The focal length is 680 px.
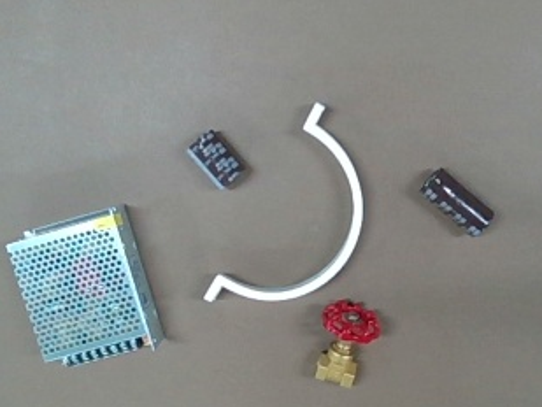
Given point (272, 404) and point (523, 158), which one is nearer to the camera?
point (523, 158)

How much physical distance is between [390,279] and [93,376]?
29.2 cm

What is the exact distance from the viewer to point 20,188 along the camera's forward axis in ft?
2.09

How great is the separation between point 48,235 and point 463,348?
1.257 ft

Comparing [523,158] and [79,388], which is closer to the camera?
[523,158]

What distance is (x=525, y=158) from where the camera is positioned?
1.931 feet

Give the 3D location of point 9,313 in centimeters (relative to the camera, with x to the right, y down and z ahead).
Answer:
(-24.4, 10.3, 65.1)

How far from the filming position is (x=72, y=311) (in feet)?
2.00

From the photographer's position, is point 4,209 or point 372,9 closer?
point 372,9

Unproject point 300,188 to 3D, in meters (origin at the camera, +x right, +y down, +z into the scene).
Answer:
(0.027, -0.013, 0.610)

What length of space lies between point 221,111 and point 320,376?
0.25 meters

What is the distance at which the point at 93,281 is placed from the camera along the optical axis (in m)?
0.60

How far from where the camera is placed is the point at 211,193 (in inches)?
24.37

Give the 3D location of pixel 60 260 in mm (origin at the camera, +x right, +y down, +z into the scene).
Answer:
(-182, 50, 603)

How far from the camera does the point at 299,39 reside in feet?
1.96

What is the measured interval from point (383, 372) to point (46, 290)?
12.24 inches

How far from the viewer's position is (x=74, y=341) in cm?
61.6

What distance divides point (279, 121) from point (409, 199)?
0.441 ft

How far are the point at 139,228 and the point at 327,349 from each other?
0.669 feet

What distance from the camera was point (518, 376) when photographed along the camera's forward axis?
0.61m

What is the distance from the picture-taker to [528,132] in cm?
58.6
